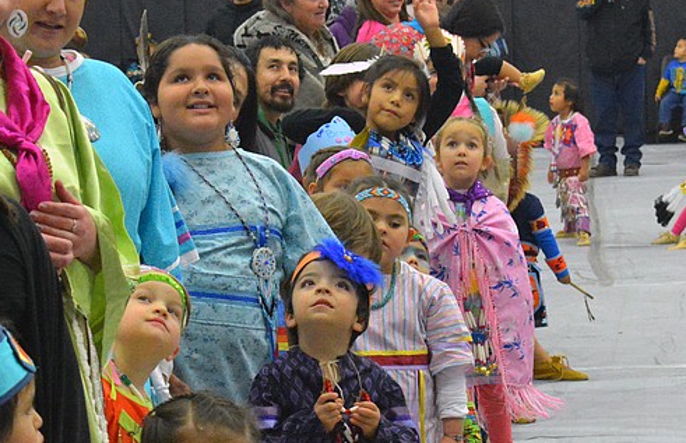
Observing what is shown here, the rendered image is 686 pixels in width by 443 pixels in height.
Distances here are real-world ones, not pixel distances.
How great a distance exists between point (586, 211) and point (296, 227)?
8006mm

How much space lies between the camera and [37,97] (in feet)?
9.37

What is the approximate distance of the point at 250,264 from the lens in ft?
12.2

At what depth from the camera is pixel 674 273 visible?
405 inches

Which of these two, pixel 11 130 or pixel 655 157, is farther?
pixel 655 157

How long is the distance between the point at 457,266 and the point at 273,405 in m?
2.10

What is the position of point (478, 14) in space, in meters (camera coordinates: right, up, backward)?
(0.58, 0.88, -7.36)

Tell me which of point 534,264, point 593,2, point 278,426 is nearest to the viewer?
point 278,426

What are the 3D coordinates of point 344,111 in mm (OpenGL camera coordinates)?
(5, 332, -5212)

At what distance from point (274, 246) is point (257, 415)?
1.47 ft

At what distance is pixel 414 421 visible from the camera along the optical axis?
404cm

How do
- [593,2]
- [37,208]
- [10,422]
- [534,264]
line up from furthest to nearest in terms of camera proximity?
[593,2], [534,264], [37,208], [10,422]

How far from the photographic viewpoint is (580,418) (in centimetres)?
667

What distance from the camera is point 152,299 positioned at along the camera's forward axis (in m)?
3.06

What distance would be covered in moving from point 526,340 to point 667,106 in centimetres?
1246

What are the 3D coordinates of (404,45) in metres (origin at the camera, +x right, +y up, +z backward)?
(0.22, 0.61, -6.02)

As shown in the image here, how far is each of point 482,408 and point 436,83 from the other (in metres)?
1.05

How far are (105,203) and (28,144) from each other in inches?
11.5

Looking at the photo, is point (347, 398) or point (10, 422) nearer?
point (10, 422)

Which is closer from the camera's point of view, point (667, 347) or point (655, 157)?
point (667, 347)

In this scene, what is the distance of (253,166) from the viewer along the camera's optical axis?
3819mm

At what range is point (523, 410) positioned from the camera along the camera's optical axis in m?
6.13

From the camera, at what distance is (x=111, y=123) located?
320 cm
